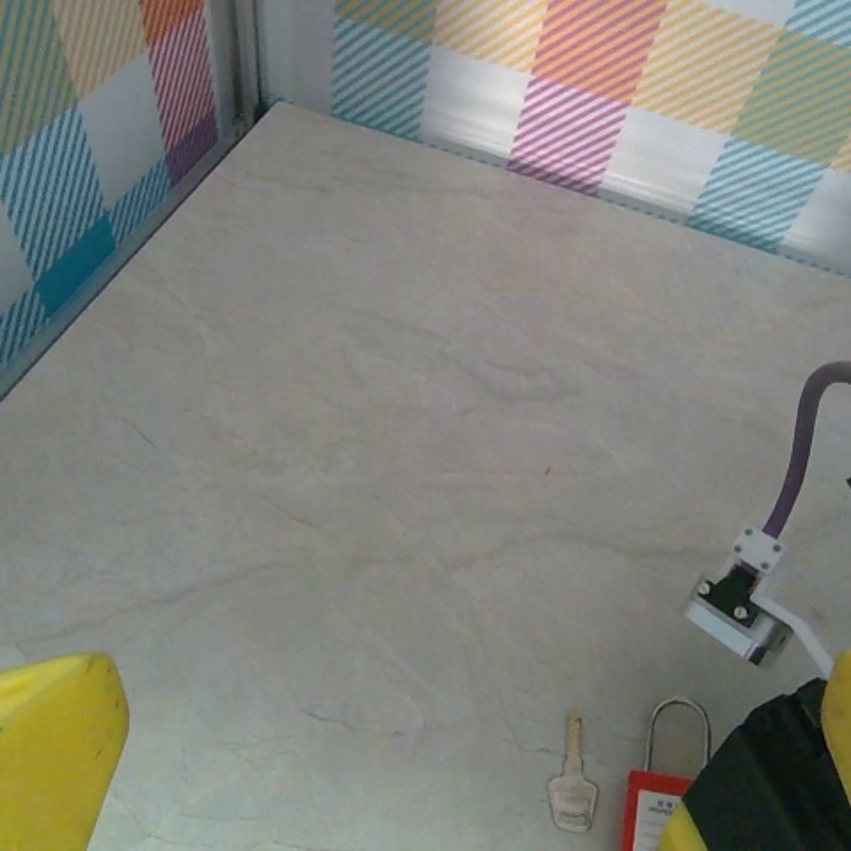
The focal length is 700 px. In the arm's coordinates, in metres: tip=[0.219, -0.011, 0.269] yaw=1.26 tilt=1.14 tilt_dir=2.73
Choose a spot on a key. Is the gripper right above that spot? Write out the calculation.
Key: at (571, 795)
Spot straight below the gripper: below the picture
Gap right in the picture ≈ 0.099 m
Gap up in the picture ≈ 0.039 m
Picture right, in the arm's axes = (cos(yaw), sin(yaw)) = (cos(1.26), sin(1.26)) = (0.306, 0.952)
Picture up, in the arm's axes = (-sin(yaw), cos(yaw)) = (-0.952, 0.306)
Move = gap right × picture right + gap up × picture up = 0.099 × (0.306, 0.952) + 0.039 × (-0.952, 0.306) = (-0.007, 0.106) m
New position = tip + move = (0.219, -0.011) + (-0.007, 0.106) = (0.212, 0.095) m
Distance to move = √((-0.007)² + 0.106²) = 0.106 m
Lined up (within 0.02 m)? 0.106 ≥ 0.02, so no
